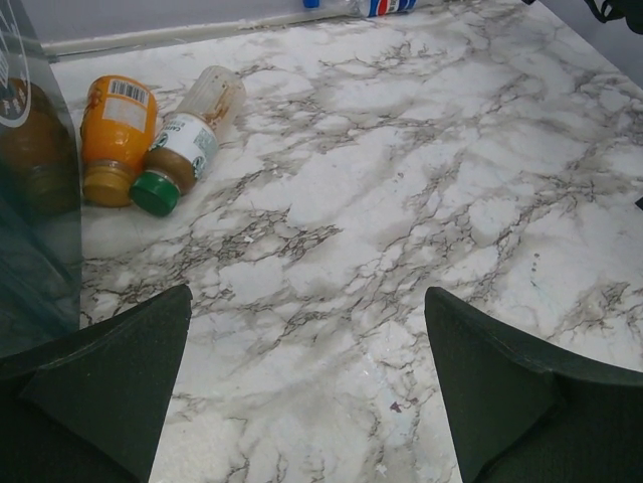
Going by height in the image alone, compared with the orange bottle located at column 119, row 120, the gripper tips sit lower.
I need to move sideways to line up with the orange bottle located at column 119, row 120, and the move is 17.8 centimetres left.
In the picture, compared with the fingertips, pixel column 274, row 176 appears higher.
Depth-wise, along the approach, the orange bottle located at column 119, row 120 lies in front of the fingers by 23.1 centimetres.
